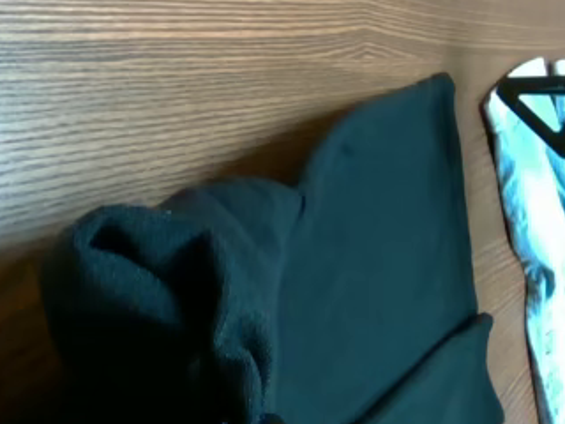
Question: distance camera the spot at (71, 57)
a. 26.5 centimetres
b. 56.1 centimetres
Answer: a

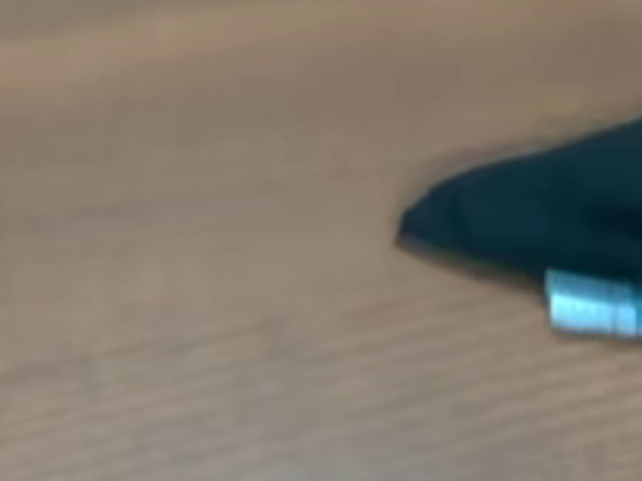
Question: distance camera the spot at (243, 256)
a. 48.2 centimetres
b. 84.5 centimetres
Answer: a

